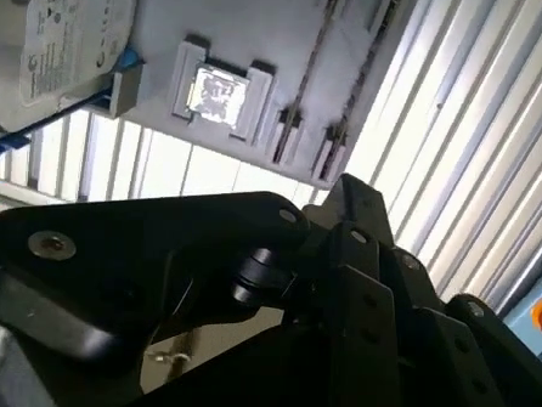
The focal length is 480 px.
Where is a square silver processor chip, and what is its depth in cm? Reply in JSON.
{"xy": [218, 92], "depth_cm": 33.2}
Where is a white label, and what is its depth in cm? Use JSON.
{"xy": [79, 18], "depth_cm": 25.1}
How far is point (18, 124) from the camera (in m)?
0.233
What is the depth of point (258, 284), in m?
0.108
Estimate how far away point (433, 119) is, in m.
0.359
